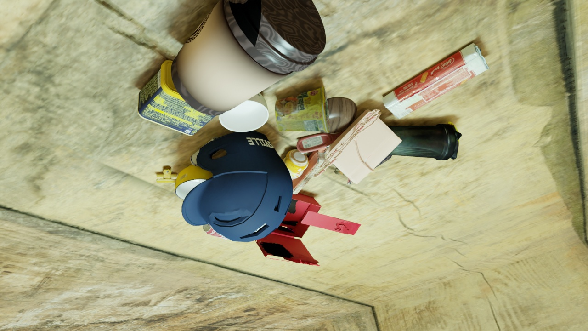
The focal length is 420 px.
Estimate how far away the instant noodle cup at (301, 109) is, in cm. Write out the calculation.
Edge pixels: (274, 110), (327, 110)
True size parallel to the image plane: about 11.4 cm
Size in pixels = 327 - 274 = 53 px
Depth = focal length * true size / size in pixels = 420 * 11.4 / 53 = 90.3 cm
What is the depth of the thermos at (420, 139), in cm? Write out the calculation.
Edge pixels: (390, 153), (457, 150)
True size parallel to the image plane: about 17.4 cm
Size in pixels = sqrt((457 - 390)^2 + (153 - 150)^2) = 67 px
Depth = focal length * true size / size in pixels = 420 * 17.4 / 67 = 109.1 cm
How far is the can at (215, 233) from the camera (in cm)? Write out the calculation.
Edge pixels: (206, 224), (226, 239)
True size parallel to the image plane: about 8.0 cm
Size in pixels = sqrt((226 - 206)^2 + (239 - 224)^2) = 25 px
Depth = focal length * true size / size in pixels = 420 * 8.0 / 25 = 134.4 cm
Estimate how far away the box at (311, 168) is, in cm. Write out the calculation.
Edge pixels: (326, 148), (293, 193)
True size parallel to the image plane: about 15.3 cm
Size in pixels = sqrt((326 - 293)^2 + (193 - 148)^2) = 56 px
Depth = focal length * true size / size in pixels = 420 * 15.3 / 56 = 114.8 cm
